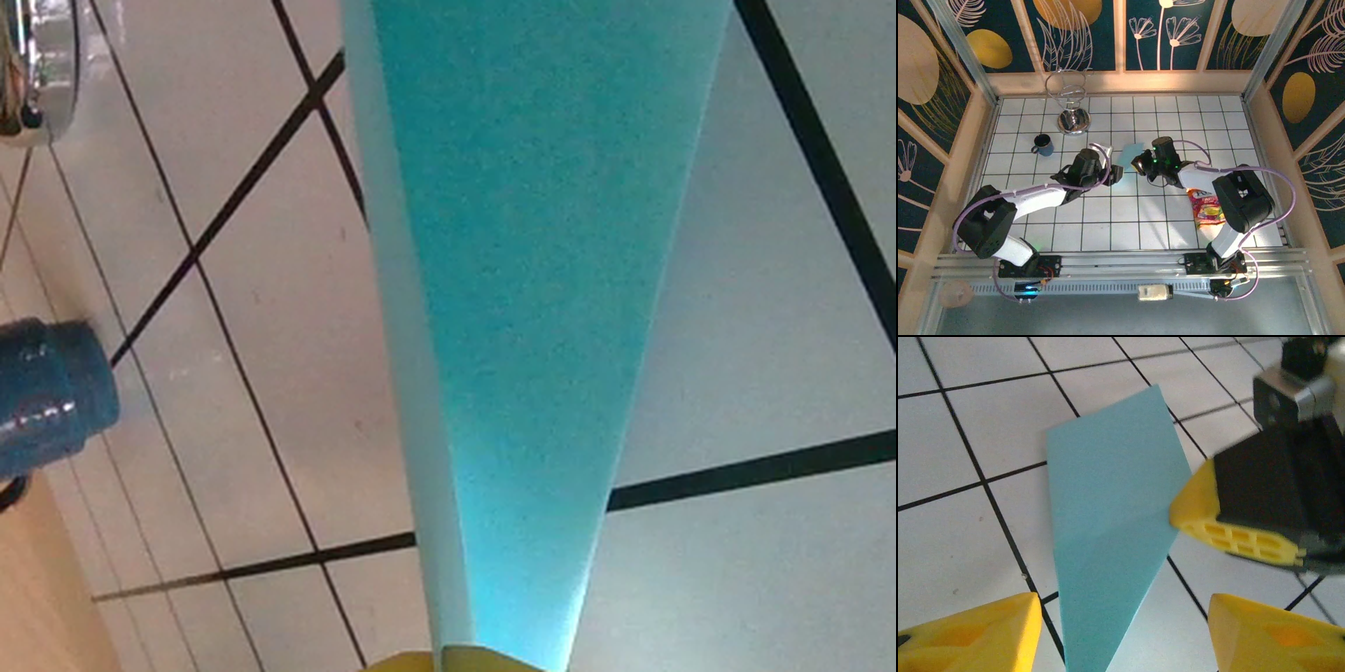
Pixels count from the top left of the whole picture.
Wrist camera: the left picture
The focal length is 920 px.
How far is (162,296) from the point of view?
0.318 meters

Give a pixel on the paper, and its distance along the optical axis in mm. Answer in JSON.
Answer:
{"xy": [549, 143], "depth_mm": 142}

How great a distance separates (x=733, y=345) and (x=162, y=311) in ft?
0.778

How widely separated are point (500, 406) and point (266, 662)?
23.5 centimetres

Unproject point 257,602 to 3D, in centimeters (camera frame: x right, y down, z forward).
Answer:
(-7.0, 9.8, 33.4)

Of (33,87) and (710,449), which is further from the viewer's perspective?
(33,87)

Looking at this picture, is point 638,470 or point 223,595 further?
point 223,595

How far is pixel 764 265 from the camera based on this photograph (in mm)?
125

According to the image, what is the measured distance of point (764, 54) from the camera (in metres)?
0.117

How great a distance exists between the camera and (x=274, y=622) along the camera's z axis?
0.326m

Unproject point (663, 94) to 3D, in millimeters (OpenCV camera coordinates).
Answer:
(30, -33, 128)

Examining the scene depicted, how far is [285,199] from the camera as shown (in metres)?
0.226

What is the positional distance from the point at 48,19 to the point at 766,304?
0.871 ft

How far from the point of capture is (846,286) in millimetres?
117

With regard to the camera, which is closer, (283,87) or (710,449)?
(710,449)

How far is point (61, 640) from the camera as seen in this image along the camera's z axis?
65.3 cm

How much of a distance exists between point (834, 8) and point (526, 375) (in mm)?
71

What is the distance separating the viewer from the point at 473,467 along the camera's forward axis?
6.19 inches
